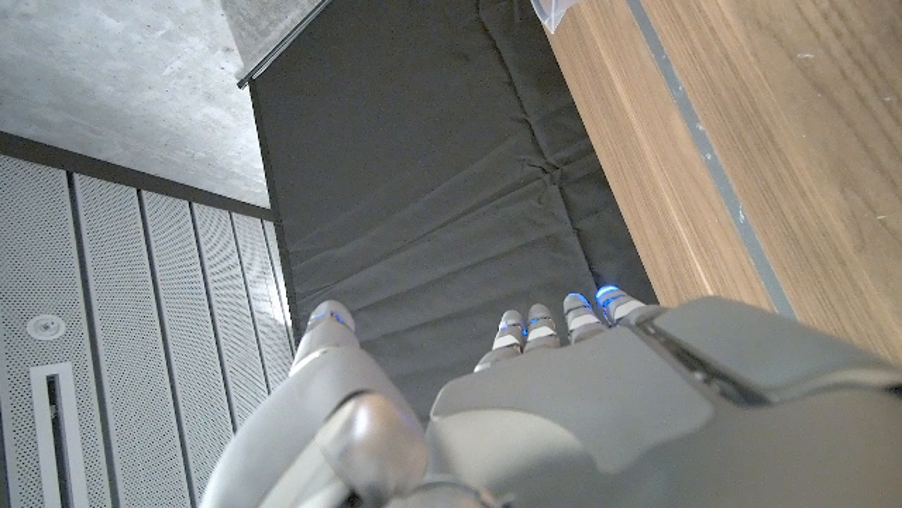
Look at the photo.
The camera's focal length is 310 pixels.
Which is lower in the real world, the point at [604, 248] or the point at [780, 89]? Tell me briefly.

The point at [780, 89] is lower.

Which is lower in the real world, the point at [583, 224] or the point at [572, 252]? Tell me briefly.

It's the point at [583, 224].

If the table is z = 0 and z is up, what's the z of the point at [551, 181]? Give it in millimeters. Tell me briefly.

It's 68mm up.

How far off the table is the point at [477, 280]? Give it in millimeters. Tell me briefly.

It's 277mm up.

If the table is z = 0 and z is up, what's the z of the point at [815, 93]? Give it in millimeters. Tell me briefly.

Its height is 0mm.

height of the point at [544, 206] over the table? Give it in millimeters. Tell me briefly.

Its height is 96mm.

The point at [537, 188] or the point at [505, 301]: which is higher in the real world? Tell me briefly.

It's the point at [505, 301].

